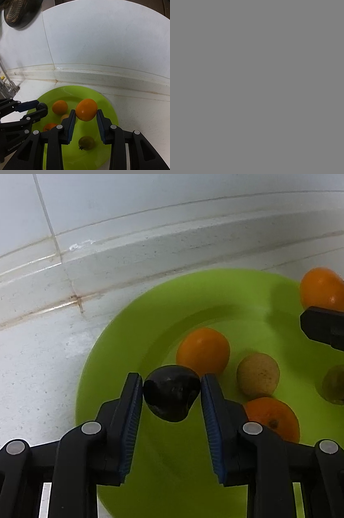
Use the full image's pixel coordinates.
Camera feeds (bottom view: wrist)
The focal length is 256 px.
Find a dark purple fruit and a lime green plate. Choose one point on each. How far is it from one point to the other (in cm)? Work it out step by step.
Dark purple fruit: at (171, 397), depth: about 11.3 cm
Lime green plate: at (125, 333), depth: about 17.6 cm
Gap in the image plane: about 4.1 cm
Depth gap = 17.6 - 11.3 = 6.3 cm
Distance = sqrt(gap in the image plane^2 + depth gap^2) = sqrt(4.1^2 + 6.3^2) = 7.5 cm
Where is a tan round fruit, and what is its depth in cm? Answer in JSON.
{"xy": [258, 375], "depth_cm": 14.2}
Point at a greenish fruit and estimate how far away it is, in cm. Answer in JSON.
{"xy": [341, 383], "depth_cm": 13.1}
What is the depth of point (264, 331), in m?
0.187
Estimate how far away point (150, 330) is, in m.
0.180
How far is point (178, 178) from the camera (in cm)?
19.3
